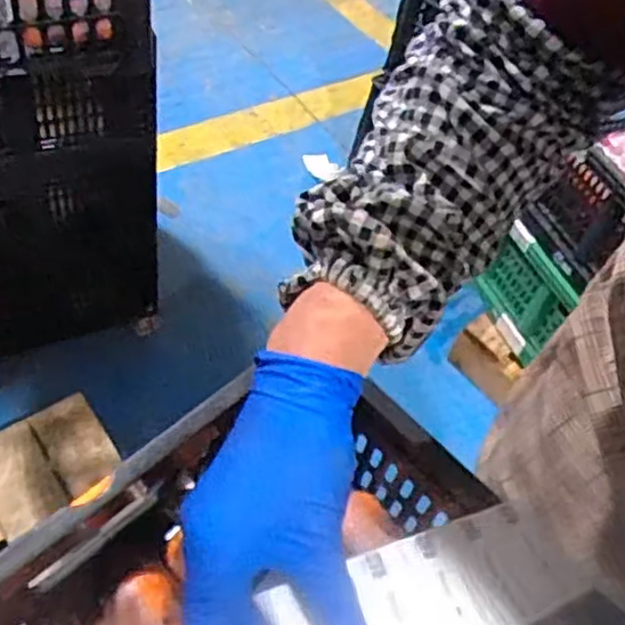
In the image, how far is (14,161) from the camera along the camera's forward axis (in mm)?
1021

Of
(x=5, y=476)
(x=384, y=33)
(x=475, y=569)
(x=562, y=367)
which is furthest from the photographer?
(x=384, y=33)

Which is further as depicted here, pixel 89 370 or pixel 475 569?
pixel 89 370

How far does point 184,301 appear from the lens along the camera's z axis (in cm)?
141.9

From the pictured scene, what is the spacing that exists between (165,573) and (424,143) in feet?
1.103

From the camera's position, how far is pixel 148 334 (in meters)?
1.386

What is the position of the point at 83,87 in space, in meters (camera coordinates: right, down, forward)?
(-0.301, -0.297, 0.930)

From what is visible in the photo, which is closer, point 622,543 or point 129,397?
point 622,543

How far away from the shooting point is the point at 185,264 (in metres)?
1.444

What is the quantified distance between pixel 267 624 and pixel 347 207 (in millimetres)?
193

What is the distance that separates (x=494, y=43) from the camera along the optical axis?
1.187ft

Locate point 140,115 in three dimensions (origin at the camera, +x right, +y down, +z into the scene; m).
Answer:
(-0.250, -0.287, 1.036)

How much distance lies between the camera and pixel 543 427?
60.6 cm

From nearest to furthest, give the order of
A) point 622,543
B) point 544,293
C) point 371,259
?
point 371,259 → point 622,543 → point 544,293

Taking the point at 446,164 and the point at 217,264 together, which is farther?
the point at 217,264

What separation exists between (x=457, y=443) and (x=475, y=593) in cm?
99.1

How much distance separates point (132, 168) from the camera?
113.1 centimetres

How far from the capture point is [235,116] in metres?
1.749

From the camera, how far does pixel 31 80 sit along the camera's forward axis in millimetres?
885

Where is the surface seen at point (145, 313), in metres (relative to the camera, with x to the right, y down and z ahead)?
(-0.319, -0.001, 1.385)

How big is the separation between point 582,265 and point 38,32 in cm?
88.4

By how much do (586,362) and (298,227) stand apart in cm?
29.7

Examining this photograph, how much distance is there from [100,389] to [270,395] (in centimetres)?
106.1
